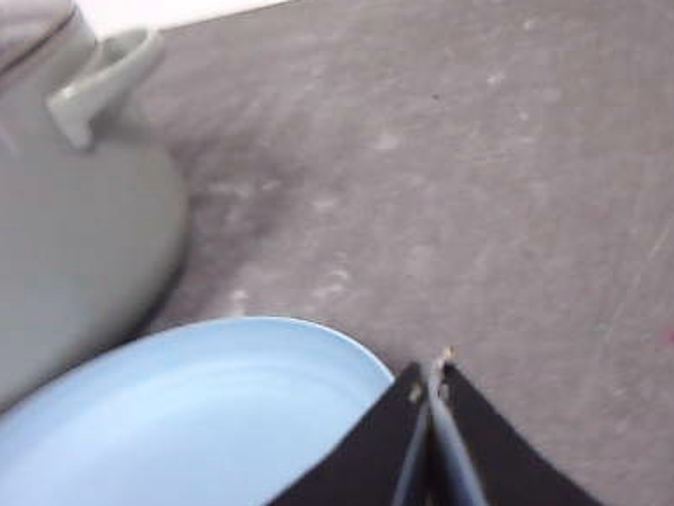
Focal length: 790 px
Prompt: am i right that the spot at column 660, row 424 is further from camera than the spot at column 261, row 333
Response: No

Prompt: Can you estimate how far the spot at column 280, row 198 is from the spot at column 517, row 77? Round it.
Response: 0.17 metres

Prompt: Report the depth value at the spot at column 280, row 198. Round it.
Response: 0.47 metres

